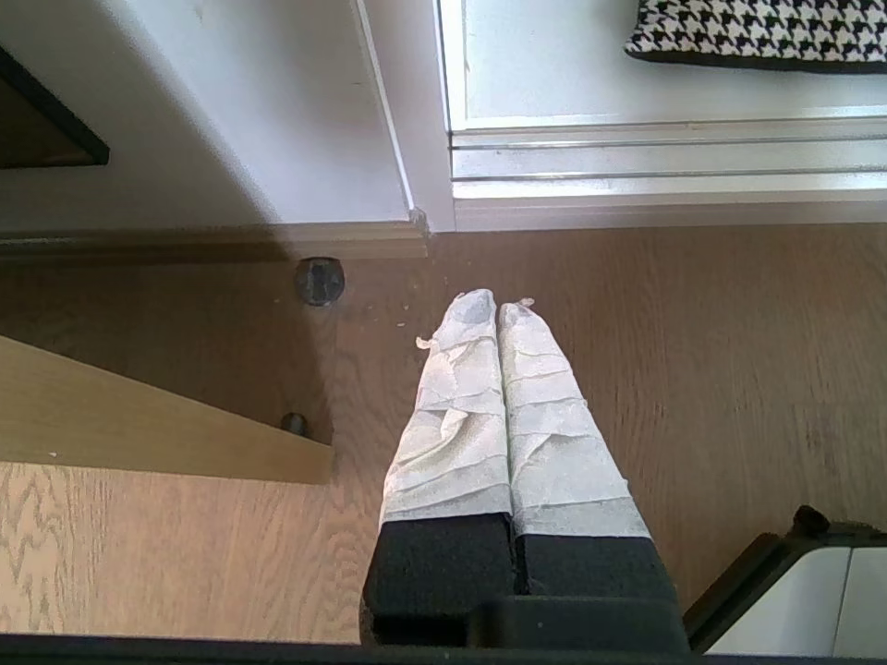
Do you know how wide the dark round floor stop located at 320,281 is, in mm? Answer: 63
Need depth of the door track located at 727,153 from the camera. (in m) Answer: 0.685
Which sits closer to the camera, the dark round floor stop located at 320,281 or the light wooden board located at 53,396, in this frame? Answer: light wooden board
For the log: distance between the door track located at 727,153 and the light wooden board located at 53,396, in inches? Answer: 27.7
